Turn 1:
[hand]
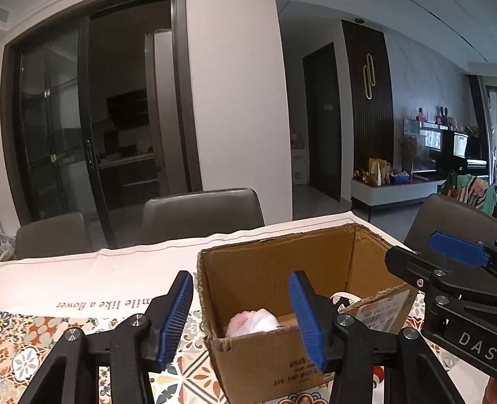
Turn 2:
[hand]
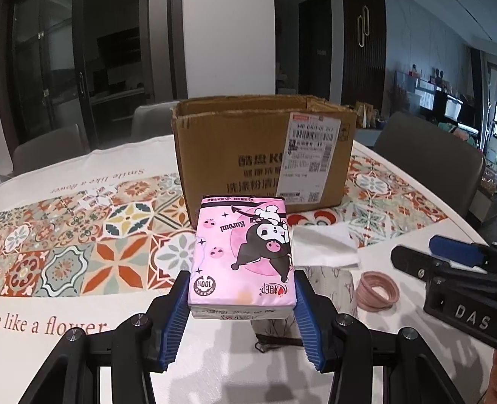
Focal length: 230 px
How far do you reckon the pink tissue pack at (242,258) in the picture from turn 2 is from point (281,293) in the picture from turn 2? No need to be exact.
Somewhere around 26 millimetres.
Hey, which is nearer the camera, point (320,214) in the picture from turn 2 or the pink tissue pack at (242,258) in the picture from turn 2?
The pink tissue pack at (242,258) in the picture from turn 2 is nearer.
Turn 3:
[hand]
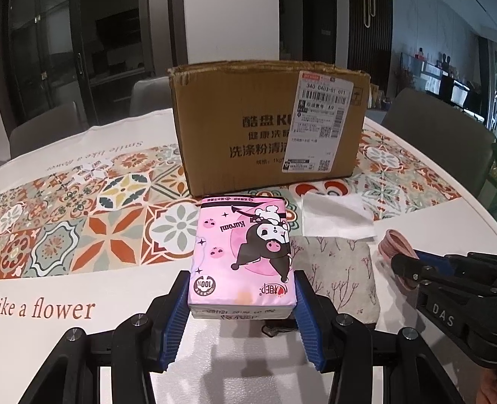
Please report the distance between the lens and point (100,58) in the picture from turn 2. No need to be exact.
Roughly 2508 millimetres from the viewpoint.
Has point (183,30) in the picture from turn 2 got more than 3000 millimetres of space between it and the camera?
nope
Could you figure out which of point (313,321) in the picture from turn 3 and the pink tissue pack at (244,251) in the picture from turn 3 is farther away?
It would be the pink tissue pack at (244,251) in the picture from turn 3.
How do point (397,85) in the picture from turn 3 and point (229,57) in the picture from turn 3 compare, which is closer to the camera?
It looks like point (229,57) in the picture from turn 3 is nearer.
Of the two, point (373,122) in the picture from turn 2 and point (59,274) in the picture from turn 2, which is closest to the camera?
Pretty sure it's point (59,274) in the picture from turn 2.
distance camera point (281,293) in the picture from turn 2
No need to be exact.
That's 100 millimetres.
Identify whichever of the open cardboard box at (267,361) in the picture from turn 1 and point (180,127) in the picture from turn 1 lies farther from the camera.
I think point (180,127) in the picture from turn 1.
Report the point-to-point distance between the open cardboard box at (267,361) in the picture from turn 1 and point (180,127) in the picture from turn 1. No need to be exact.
Looks like 1420 millimetres.
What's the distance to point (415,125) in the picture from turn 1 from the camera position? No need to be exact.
Roughly 2387 millimetres.
